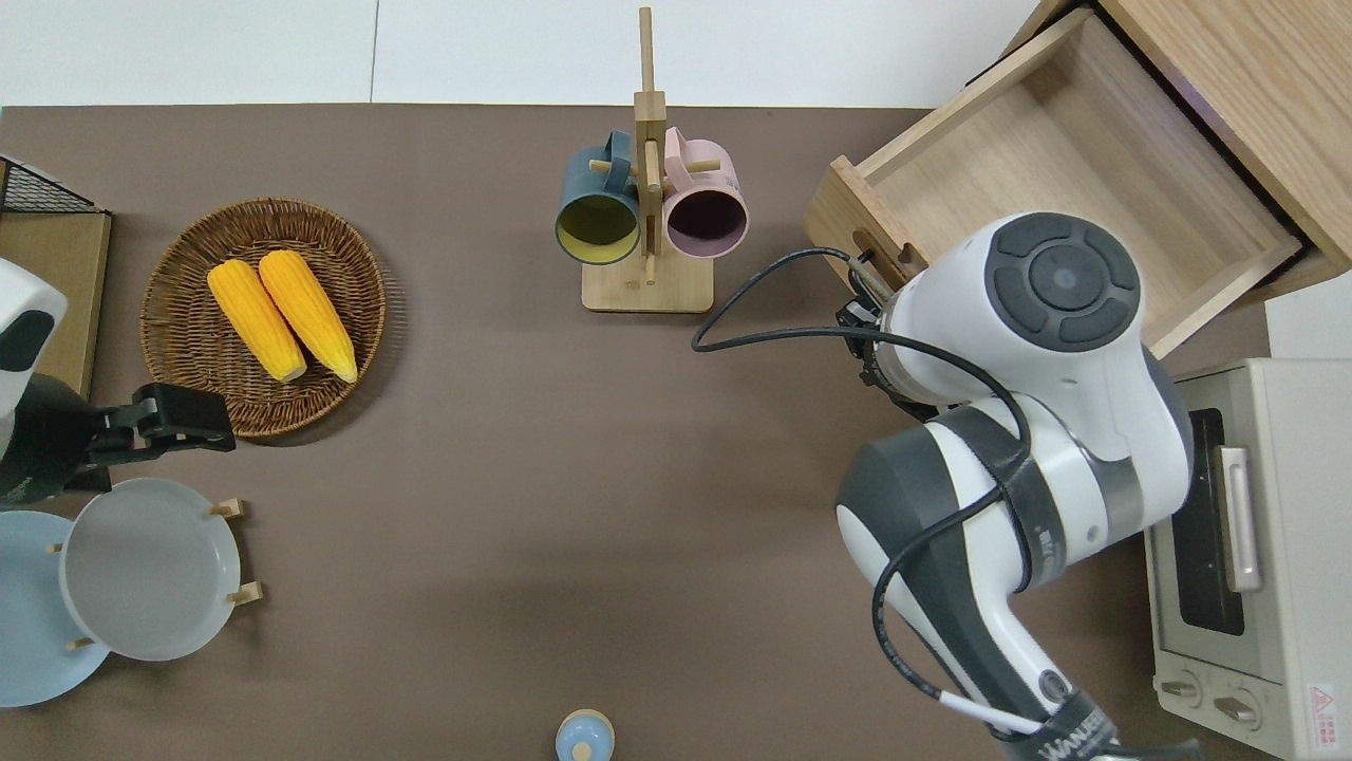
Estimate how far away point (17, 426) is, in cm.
36.5
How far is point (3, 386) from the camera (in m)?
0.34
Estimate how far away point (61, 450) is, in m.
0.39
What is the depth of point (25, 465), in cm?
37.0
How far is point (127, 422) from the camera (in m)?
0.42
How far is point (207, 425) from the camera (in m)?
0.46
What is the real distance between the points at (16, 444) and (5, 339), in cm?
6.0
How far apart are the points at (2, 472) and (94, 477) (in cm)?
16.3
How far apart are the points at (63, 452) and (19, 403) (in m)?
0.04
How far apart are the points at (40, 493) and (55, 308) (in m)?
0.11
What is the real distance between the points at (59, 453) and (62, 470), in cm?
1.2
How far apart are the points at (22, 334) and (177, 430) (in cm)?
10.9
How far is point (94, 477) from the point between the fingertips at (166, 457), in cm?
4.4
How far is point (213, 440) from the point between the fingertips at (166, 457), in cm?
5.6
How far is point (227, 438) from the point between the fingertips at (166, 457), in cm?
5.7
